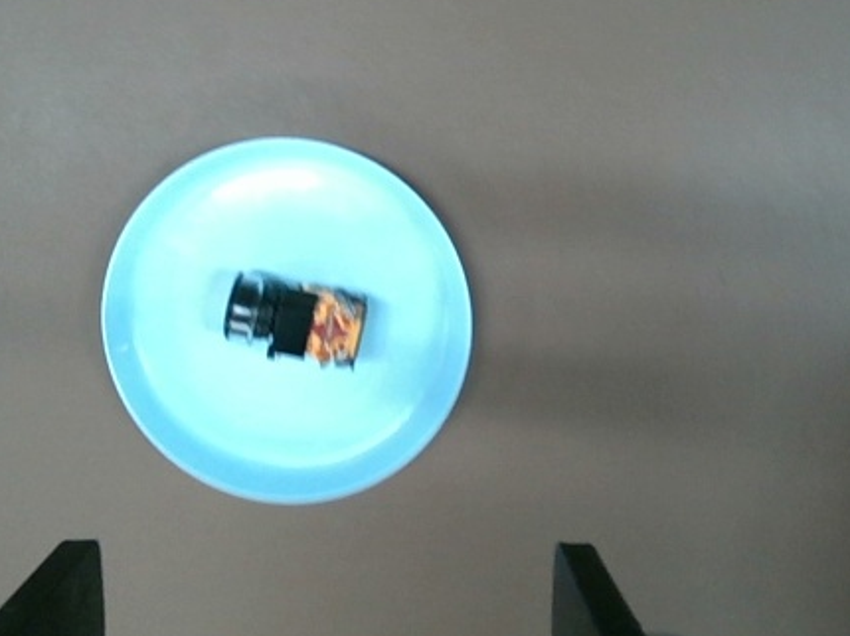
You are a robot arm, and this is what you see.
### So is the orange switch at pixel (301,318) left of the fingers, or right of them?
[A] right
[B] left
[B]

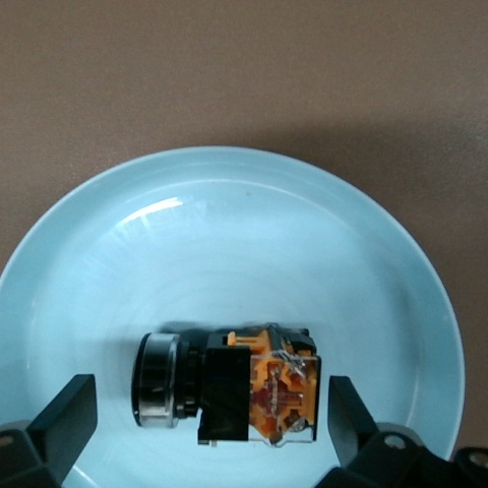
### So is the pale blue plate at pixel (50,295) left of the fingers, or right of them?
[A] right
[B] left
[B]

